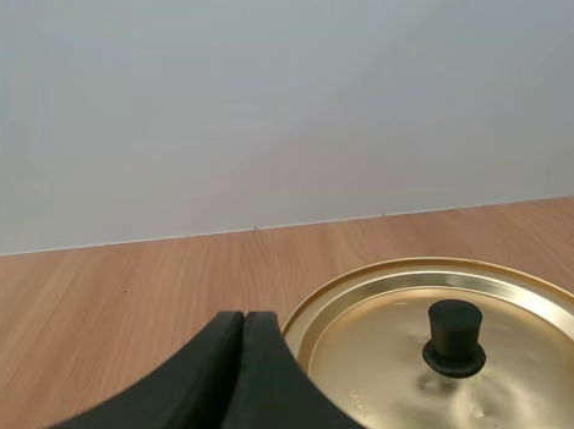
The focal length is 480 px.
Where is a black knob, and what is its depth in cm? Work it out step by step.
Pixel: (455, 336)
Endpoints: (454, 300), (454, 378)
Size in the image = 378 - 300 = 78 px
True size ≈ 3.4 cm
Depth = focal length × true size / size in the image = 480 × 3.4 / 78 = 20.9 cm
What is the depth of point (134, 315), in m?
0.385
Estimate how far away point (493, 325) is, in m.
0.243
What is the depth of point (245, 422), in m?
0.064
